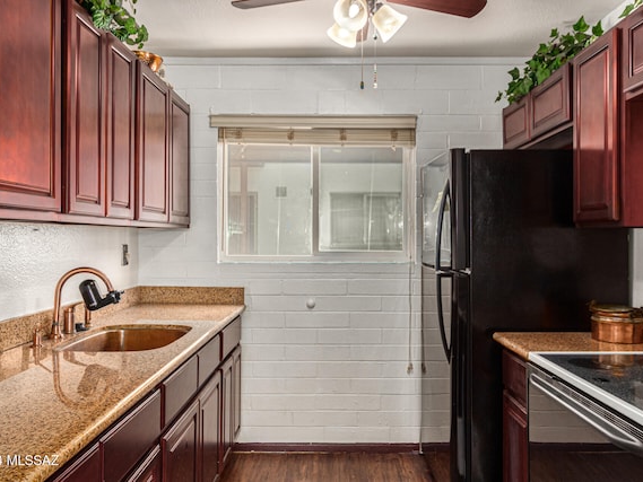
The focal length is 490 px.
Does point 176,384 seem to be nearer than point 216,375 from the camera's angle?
Yes

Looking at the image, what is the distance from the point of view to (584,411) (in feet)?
4.98

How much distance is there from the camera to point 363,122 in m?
3.13

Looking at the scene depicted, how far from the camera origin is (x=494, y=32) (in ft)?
8.96

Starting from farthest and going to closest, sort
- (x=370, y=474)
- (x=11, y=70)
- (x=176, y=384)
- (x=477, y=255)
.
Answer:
(x=370, y=474) → (x=477, y=255) → (x=176, y=384) → (x=11, y=70)

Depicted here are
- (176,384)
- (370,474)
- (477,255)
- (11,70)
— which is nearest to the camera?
(11,70)

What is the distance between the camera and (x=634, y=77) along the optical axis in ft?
5.65

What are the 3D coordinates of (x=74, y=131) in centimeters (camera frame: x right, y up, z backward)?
(-83, 37, -162)

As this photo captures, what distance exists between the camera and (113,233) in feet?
9.26

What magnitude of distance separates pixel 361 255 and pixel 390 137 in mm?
796

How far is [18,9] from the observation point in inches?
52.9

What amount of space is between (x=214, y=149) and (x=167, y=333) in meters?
1.32

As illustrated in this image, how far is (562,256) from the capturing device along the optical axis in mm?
2226

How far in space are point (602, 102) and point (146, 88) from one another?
1980 millimetres

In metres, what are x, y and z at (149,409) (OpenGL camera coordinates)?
(-0.54, -0.53, -1.53)

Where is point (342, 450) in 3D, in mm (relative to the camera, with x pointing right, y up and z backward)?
(138, -1349, -3115)

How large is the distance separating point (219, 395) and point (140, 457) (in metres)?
1.04

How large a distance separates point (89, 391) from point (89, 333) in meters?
0.90

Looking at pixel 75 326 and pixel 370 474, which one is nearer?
pixel 75 326

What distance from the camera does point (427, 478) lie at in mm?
2779

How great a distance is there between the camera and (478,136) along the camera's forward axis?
3.12m

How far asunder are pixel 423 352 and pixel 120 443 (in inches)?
80.6

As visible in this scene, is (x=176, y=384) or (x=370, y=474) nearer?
(x=176, y=384)
